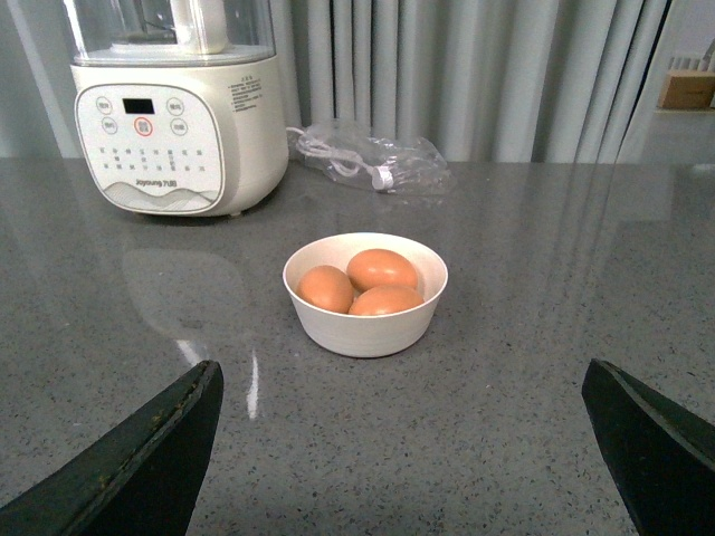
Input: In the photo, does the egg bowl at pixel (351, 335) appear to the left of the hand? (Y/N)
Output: Y
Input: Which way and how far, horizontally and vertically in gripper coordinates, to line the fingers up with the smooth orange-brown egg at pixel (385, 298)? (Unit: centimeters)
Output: 1 right, 9 down
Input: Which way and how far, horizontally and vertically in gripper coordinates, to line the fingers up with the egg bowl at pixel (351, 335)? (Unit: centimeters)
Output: 1 left, 11 down
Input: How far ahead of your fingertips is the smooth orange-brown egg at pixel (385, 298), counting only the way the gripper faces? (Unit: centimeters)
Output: 17
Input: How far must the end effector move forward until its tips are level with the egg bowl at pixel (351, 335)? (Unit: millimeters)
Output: 150
